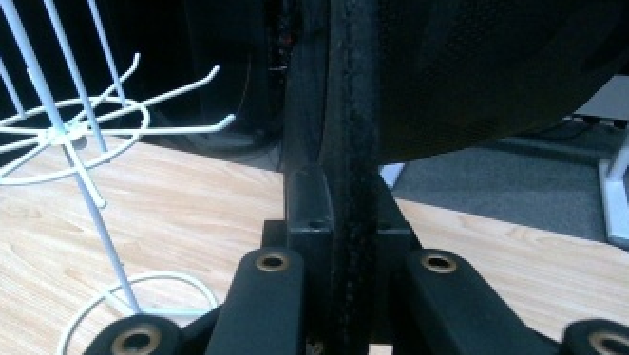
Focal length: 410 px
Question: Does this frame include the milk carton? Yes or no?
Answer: No.

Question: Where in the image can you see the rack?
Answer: (57,131)

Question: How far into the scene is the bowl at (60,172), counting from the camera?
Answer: There isn't a bowl in this view.

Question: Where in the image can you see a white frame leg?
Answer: (620,188)

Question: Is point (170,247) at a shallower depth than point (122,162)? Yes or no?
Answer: Yes.

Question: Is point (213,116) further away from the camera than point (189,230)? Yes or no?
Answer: Yes.

